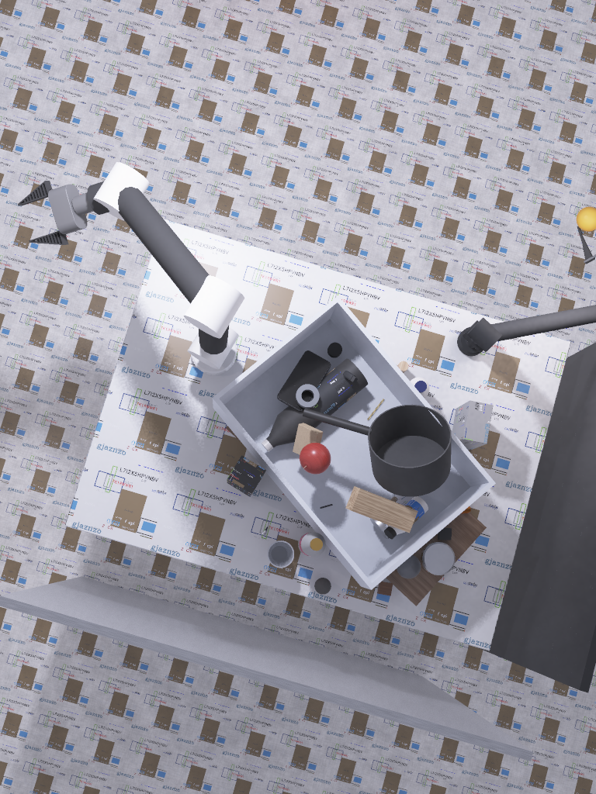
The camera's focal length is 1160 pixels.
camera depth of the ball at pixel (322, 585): 2.9 metres
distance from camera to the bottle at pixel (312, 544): 2.8 metres
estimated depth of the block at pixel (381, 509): 2.8 metres
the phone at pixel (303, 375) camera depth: 3.0 metres
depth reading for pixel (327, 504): 3.0 metres
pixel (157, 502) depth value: 3.0 metres
